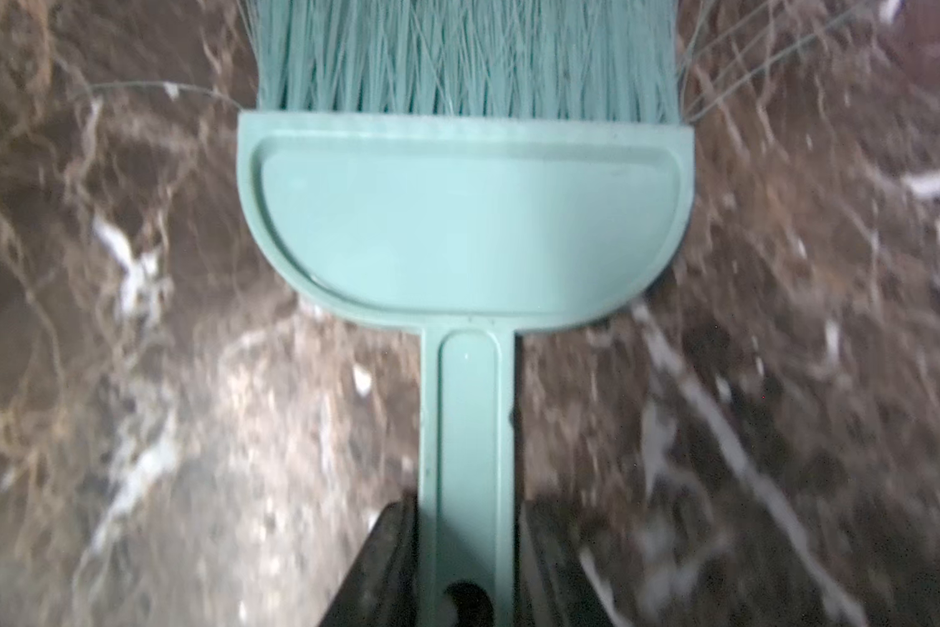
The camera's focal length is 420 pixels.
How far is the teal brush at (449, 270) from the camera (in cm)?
11.1
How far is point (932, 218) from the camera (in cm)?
12.2
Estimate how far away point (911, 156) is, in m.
0.126
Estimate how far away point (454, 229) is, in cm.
11.3
